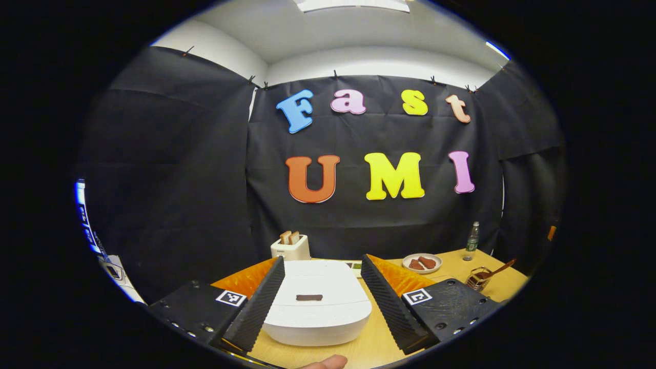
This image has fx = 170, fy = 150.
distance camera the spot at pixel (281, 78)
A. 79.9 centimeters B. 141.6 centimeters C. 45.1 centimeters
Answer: B
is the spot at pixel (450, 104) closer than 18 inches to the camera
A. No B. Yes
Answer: A
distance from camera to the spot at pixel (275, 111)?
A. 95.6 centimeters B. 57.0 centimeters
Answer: A
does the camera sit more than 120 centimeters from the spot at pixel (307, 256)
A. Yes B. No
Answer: B
